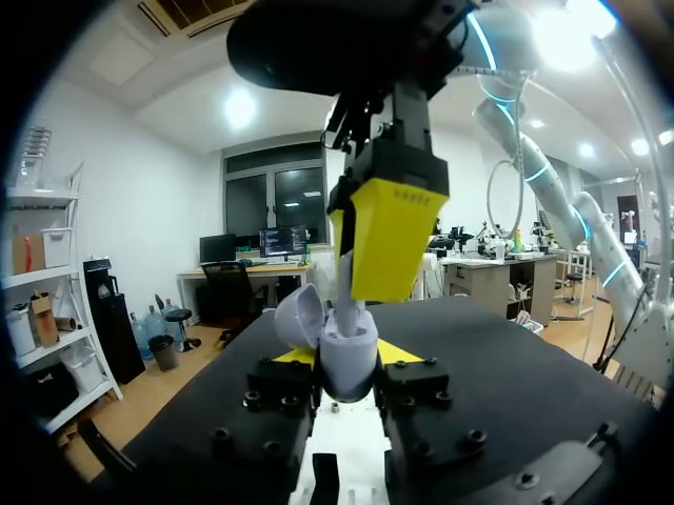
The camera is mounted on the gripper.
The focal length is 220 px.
Prompt: depth from camera for the point at (236,379)
Reply in plain English.
Response: 0.30 meters or so.

Prompt: Which sits further from the lens, the point at (210,383) or the point at (301,226)? Reply in plain English.
Response: The point at (301,226) is the farther one.

Prompt: quick q: the point at (202,234) under 3.8 meters from the cam? True or false?
Response: true

Prompt: Quick check: how far is the point at (210,383) from the point at (236,379)? Reply in plain English.
Response: Roughly 0.05 meters.

Prompt: Are the camera and the point at (499,188) separated by more than 4 meters? True or false?
Response: false

